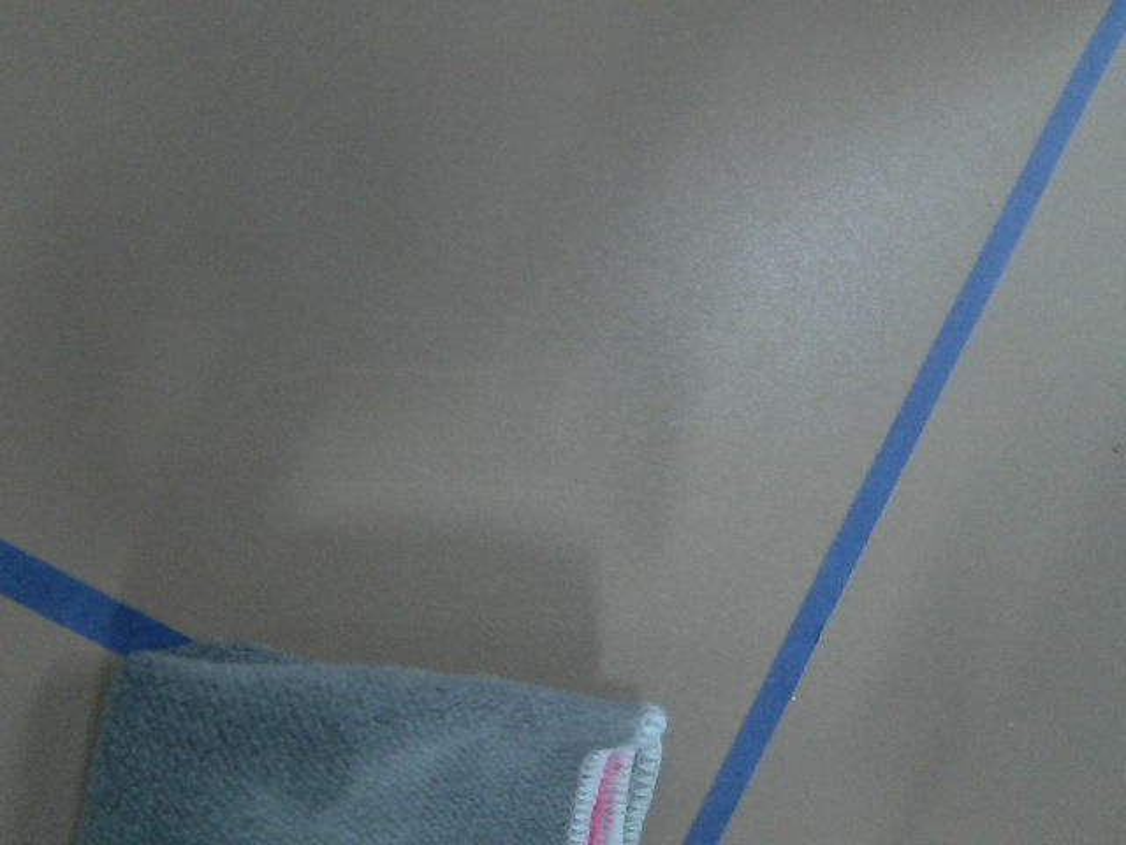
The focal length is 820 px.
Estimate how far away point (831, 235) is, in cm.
24.3
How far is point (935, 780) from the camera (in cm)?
25.1
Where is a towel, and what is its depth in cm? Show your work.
Position in the image: (233, 743)
Opposite edges: (99, 743), (660, 743)
Apparent span = 660 - 99 = 561 px
Actual span ≈ 13.6 cm
Depth = focal length × actual span / apparent span = 820 × 13.6 / 561 = 19.9 cm
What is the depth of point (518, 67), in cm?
21.6
